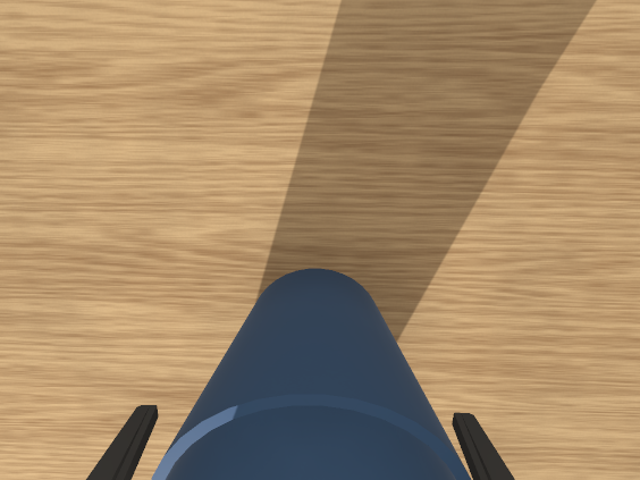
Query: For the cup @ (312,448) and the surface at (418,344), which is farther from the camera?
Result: The surface at (418,344), by depth.
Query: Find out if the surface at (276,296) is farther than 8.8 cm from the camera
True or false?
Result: true
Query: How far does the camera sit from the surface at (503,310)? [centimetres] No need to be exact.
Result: Roughly 20 cm.
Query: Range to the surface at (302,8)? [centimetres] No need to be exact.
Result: The depth is 16 cm.
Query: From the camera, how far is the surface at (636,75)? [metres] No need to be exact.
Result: I'd say 0.17 m.
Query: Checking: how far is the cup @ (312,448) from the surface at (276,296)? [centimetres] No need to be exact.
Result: Around 6 cm.
